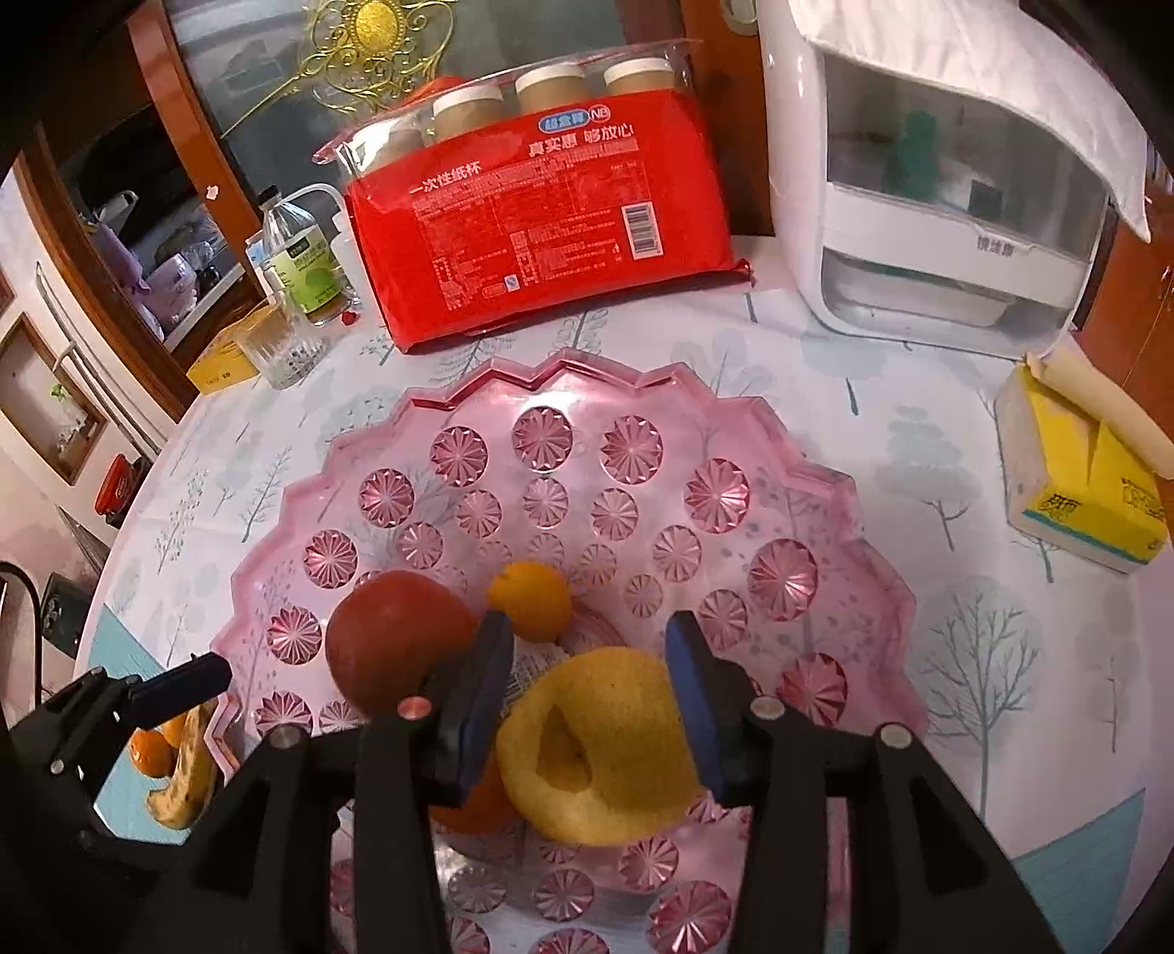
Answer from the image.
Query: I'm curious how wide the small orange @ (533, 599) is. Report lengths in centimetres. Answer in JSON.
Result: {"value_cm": 3.6}
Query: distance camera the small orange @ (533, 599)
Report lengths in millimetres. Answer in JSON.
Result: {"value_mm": 182}
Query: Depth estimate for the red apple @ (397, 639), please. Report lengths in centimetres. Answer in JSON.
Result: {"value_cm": 14.6}
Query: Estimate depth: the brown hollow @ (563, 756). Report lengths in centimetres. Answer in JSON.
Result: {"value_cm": 11.9}
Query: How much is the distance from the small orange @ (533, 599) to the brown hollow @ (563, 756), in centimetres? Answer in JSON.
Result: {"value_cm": 7.4}
